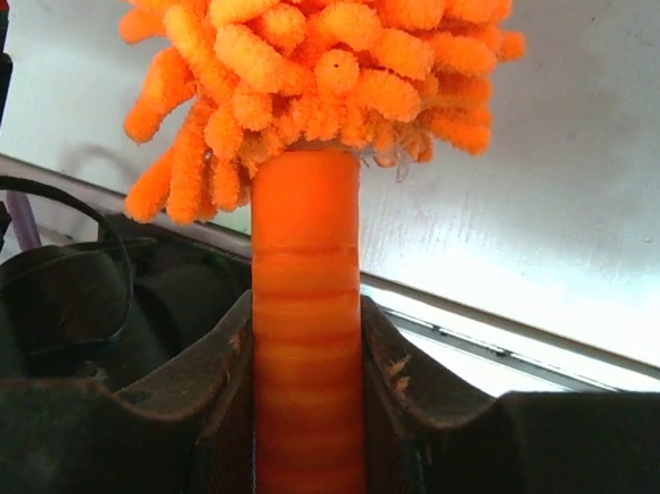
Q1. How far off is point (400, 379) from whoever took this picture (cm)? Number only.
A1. 8.6

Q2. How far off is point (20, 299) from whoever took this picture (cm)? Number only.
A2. 19.1

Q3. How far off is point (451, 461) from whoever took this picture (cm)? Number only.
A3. 4.9

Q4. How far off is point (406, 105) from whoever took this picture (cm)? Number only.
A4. 10.1

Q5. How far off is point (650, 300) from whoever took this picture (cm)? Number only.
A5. 22.1

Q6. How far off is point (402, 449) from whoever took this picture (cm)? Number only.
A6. 6.1

